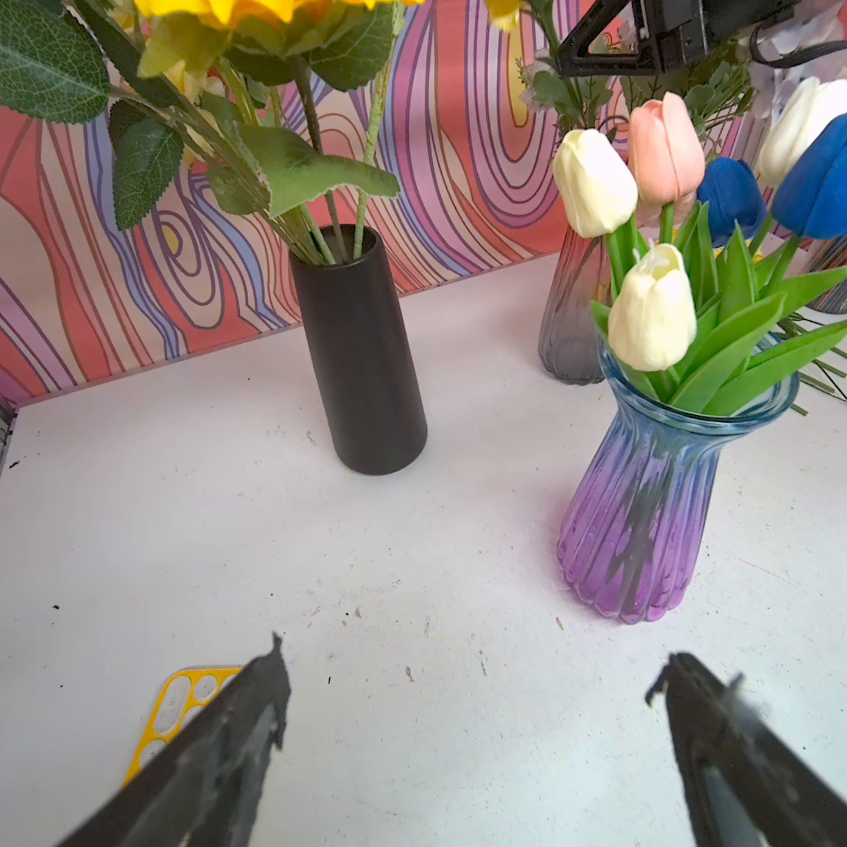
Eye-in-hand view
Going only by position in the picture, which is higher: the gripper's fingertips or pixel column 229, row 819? the gripper's fingertips
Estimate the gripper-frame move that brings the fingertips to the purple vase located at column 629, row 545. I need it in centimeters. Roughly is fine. right 11 centimeters, down 13 centimeters, forward 18 centimeters
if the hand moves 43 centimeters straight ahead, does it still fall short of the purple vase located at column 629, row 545 no
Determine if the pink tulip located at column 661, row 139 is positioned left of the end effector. no
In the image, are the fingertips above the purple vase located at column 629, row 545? no
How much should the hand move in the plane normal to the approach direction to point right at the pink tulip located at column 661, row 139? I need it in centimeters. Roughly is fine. right 9 centimeters, up 10 centimeters
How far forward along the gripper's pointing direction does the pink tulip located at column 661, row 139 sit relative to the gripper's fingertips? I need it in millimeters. 186 millimeters
